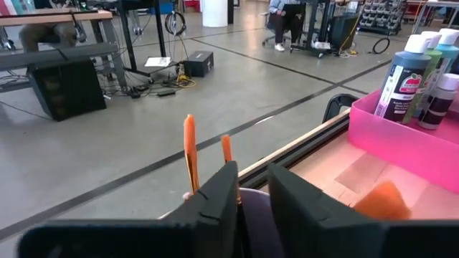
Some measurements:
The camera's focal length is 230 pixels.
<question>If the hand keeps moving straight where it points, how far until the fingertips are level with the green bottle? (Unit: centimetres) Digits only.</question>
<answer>30.8</answer>
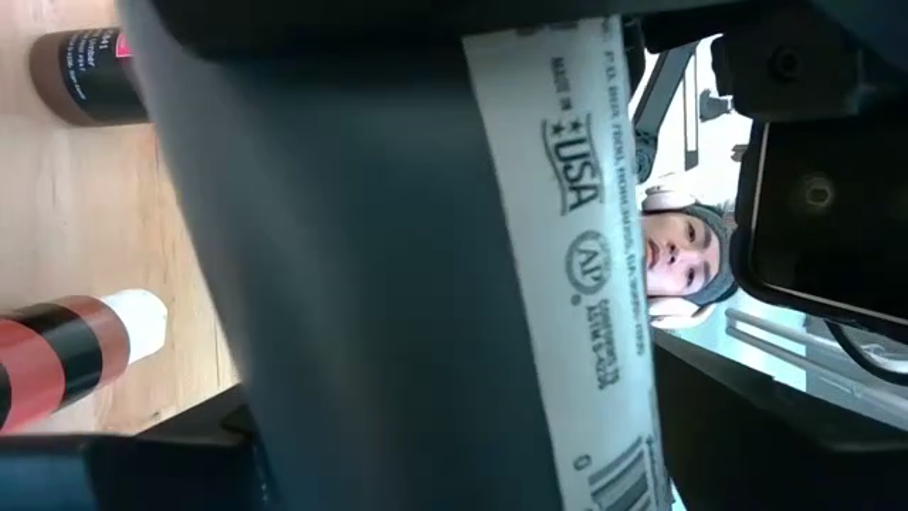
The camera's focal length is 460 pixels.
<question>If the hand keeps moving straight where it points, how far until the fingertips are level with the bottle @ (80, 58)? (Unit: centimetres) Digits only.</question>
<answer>6.9</answer>
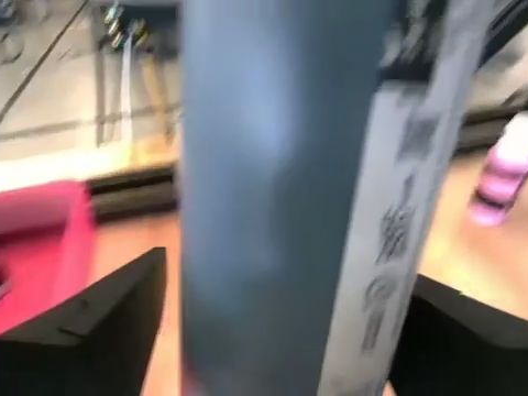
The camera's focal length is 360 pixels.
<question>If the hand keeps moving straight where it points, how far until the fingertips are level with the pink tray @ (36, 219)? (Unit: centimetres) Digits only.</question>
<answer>25.2</answer>
